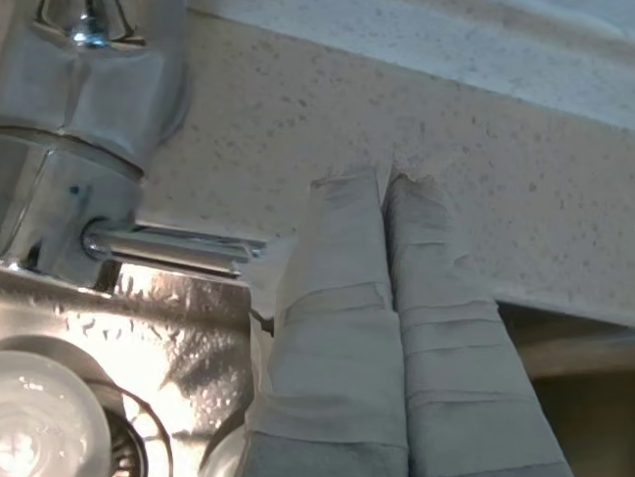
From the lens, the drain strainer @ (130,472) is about 40.4 centimetres away.
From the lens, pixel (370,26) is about 24.4 centimetres away.
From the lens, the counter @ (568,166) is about 27.6 centimetres away.
